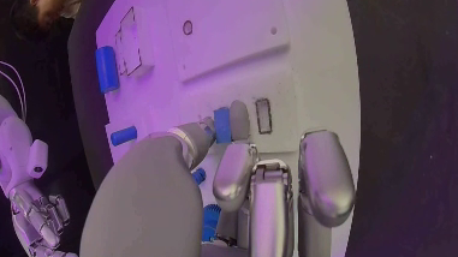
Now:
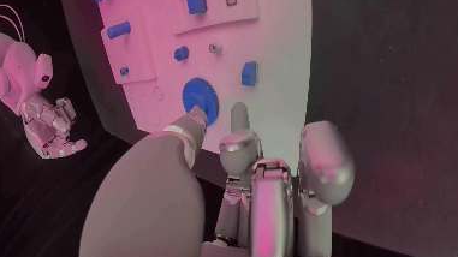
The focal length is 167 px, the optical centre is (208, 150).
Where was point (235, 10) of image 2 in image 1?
[269, 139]
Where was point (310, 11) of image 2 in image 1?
[357, 138]
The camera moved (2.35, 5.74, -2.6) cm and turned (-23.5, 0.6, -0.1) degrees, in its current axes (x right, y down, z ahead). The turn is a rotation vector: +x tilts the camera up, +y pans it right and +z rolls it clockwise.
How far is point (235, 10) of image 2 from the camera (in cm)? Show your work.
Same point in image 1: (269, 139)
Lens distortion: too large to triangulate
Estimated depth ≈ 15.1 cm
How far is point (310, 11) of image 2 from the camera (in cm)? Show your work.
Same point in image 1: (357, 138)
Lens distortion: too large to triangulate
Estimated depth ≈ 11.8 cm
